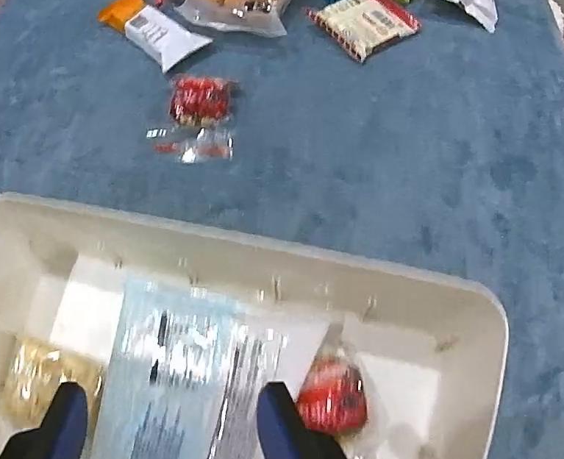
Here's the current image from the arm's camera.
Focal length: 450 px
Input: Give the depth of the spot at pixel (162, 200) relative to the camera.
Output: 32.8 centimetres
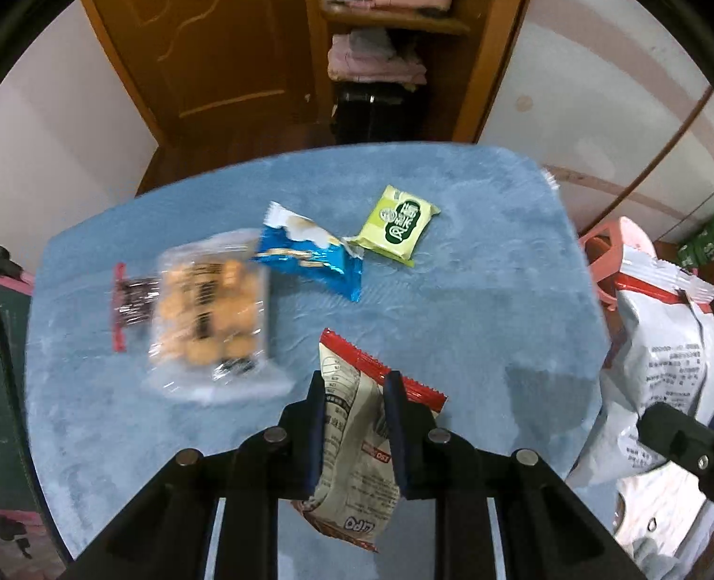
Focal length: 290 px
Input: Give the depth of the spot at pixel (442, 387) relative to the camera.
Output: 18.2 centimetres
